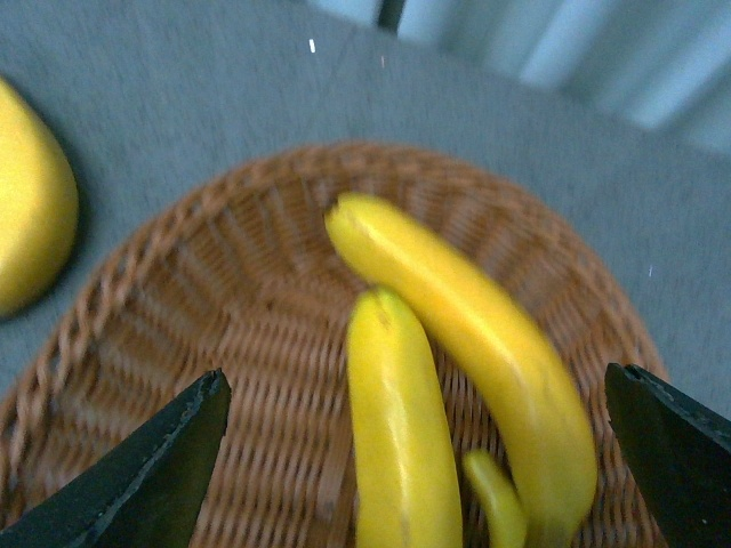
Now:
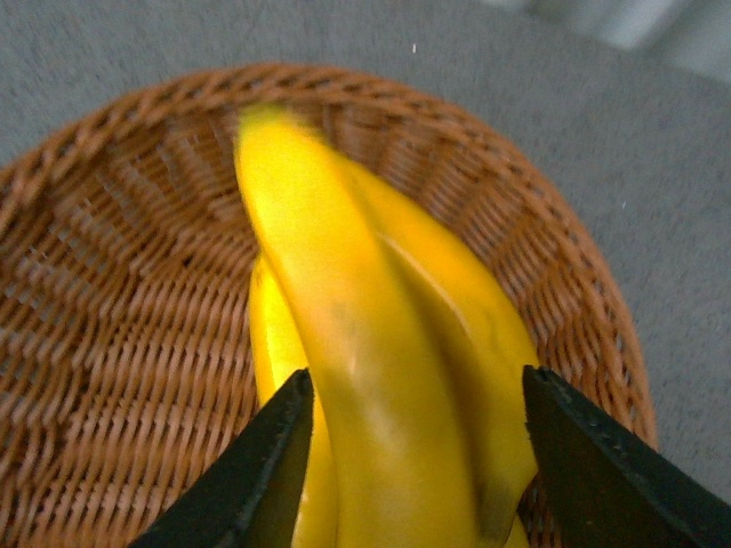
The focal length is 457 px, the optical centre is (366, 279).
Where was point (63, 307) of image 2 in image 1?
[173, 341]
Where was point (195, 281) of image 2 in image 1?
[278, 323]
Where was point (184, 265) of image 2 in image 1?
[267, 308]
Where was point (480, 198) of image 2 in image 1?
[530, 262]
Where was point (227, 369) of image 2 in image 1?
[306, 404]
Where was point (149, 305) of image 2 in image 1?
[237, 342]
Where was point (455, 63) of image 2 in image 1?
[498, 136]
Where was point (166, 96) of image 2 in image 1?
[272, 168]
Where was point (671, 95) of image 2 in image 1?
[691, 171]
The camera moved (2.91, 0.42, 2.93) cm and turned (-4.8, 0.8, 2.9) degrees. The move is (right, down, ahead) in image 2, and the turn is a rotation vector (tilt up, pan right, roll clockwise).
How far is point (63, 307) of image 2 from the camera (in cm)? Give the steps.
Same point in image 1: (173, 341)
Lens distortion: small
Without the rotation = (173, 341) rotated by (4.8, -0.8, -2.9) degrees = (170, 312)
Disparity in x = 170 - 63 = 107 px
Pixels from centre = 170 - 366 = -196 px
Depth = (focal length * move right - pixels from centre * move ahead) / disparity = (457 * 2.91 - (-196) * 2.93) / 107 = (1329.87 - (-574.28)) / 107 = 1904.15 / 107 = 17.8 cm
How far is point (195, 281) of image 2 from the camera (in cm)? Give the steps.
Same point in image 1: (278, 323)
Lens distortion: small
Without the rotation = (278, 323) rotated by (4.8, -0.8, -2.9) degrees = (273, 289)
Disparity in x = 273 - 195 = 78 px
Pixels from centre = 273 - 366 = -93 px
Depth = (focal length * move right - pixels from centre * move ahead) / disparity = (457 * 2.91 - (-93) * 2.93) / 78 = (1329.87 - (-272.49)) / 78 = 1602.36 / 78 = 20.5 cm
